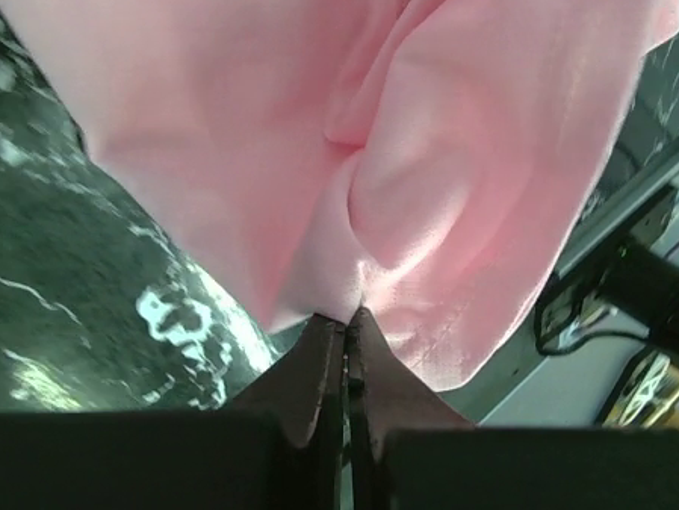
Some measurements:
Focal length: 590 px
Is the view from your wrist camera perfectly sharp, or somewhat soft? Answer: The image is somewhat soft and grainy, with bright light reflecting off the dark surface.
Find the real distance, not the image one, between the cloth at x=324, y=120 and the surface at x=282, y=118. Use a full sentence. Answer: A straight line from the cloth at x=324, y=120 to the surface at x=282, y=118 would be 0.016 meters long.
Depth to the cloth at x=324, y=120, please. Use a full sentence. Answer: The camera is separated from the cloth at x=324, y=120 by 0.223 meters.
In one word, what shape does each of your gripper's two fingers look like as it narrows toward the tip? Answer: Triangular
How far does the surface at x=31, y=221 lie from the point of view of this shot? Use a full sentence. Answer: The range from the camera to the surface at x=31, y=221 is 0.191 meters.
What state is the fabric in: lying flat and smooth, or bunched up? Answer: Bunched up, with loose folds
How far back from the lens is the surface at x=590, y=312? Use a full sentence. Answer: The photo places the surface at x=590, y=312 at a depth of 0.551 meters.
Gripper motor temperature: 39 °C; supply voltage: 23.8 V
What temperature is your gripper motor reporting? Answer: 39 °C
